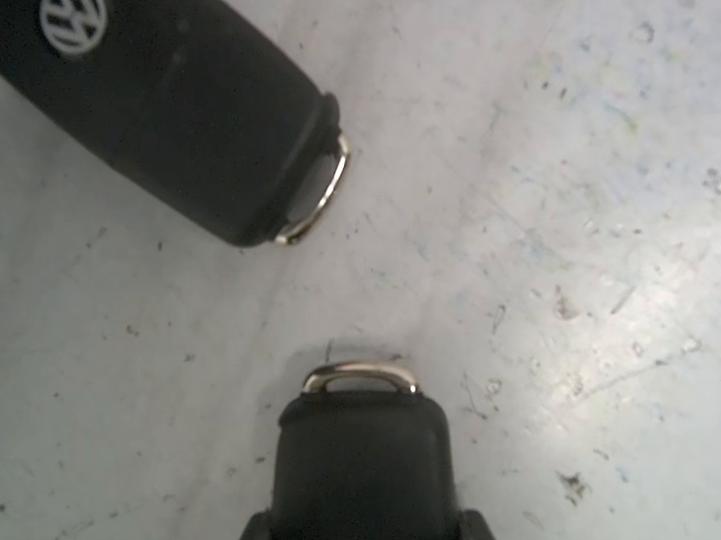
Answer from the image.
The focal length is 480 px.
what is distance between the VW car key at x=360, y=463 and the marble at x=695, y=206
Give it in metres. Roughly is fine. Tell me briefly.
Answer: approx 0.07 meters
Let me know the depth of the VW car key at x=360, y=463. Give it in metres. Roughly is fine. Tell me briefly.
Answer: Around 0.08 meters.
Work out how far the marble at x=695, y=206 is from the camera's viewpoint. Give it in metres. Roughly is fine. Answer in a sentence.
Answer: Its depth is about 0.09 meters.
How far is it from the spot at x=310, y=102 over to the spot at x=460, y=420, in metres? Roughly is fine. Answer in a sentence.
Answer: I'd say 0.06 meters.
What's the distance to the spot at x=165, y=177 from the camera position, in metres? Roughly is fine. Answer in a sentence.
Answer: The spot at x=165, y=177 sits about 0.08 meters away.
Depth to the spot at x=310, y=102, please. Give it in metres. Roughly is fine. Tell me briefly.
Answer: Maybe 0.07 meters.
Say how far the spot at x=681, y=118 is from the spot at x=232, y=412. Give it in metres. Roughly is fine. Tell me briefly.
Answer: roughly 0.10 meters
